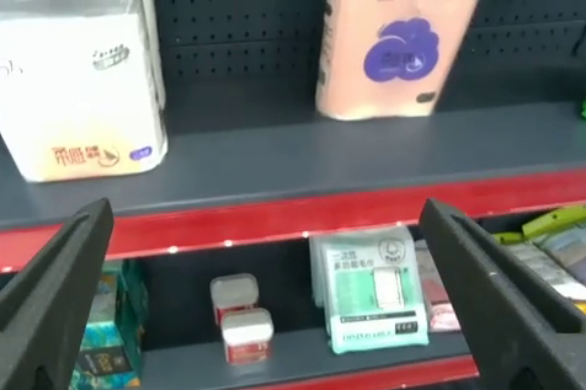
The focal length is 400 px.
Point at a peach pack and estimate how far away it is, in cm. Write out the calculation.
Location: (395, 55)
Edges: (320, 60), (454, 60)
Apparent span = 454 − 320 = 134 px
Real span ≈ 15.5 cm
Distance from the camera = focal length × real span / apparent span = 400 × 15.5 / 134 = 46.3 cm
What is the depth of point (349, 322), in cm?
71.1
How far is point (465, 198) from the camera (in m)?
0.417
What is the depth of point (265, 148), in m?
0.461
